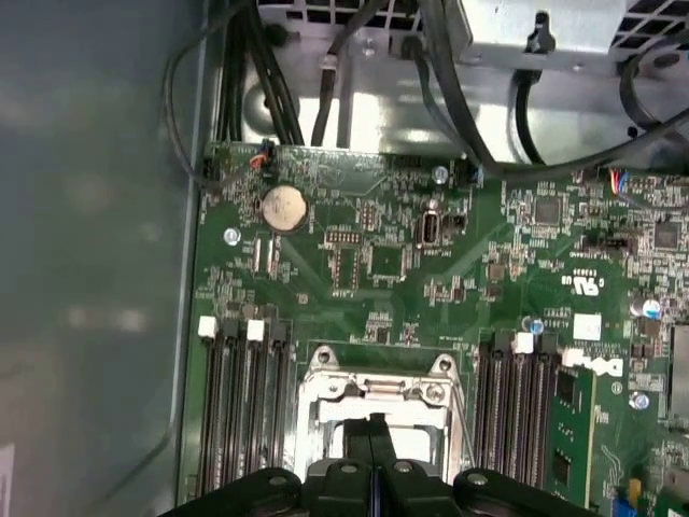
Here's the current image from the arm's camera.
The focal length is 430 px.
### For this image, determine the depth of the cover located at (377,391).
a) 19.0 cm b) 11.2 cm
a

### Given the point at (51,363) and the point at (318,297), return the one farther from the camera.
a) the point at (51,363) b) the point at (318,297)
b

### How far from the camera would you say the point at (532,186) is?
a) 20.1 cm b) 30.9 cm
a

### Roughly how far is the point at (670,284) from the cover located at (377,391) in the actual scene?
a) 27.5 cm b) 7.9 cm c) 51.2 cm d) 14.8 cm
d

